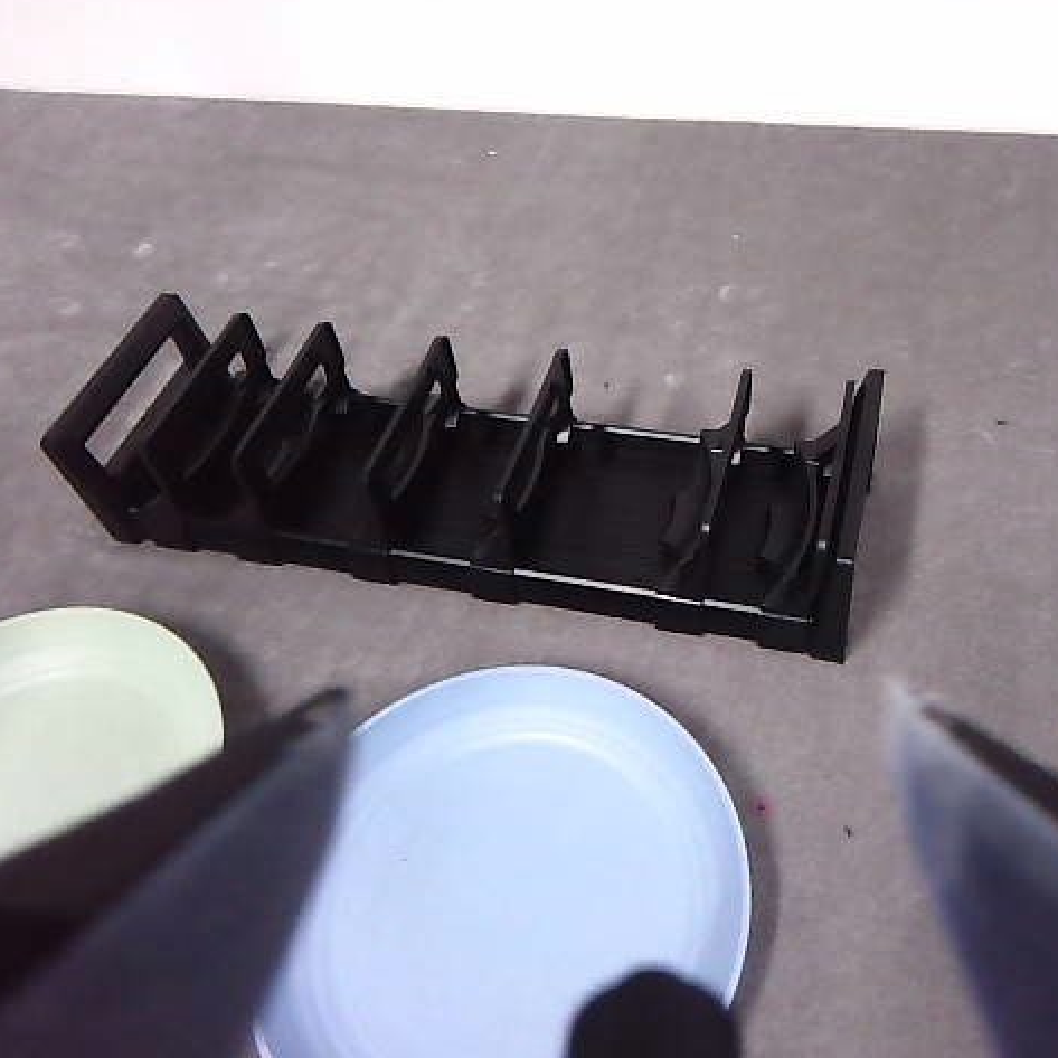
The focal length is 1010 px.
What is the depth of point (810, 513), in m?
0.498
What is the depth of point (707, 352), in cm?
61.5
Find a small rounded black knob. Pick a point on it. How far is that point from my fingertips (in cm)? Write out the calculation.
Where the fingertips would meet: pixel (638, 712), depth ~ 13.4 cm
Small rounded black knob: pixel (656, 1021), depth ~ 38.7 cm
Ahead = object depth - fingertip depth = 38.7 - 13.4 = 25.3 cm
Right of the fingertips ~ 0.7 cm
Down from the fingertips ~ 16.7 cm
Distance = sqrt(ahead**2 + right**2 + down**2) = sqrt(25.3**2 + 0.7**2 + 16.7**2) = 30.3 cm
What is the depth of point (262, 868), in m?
0.095
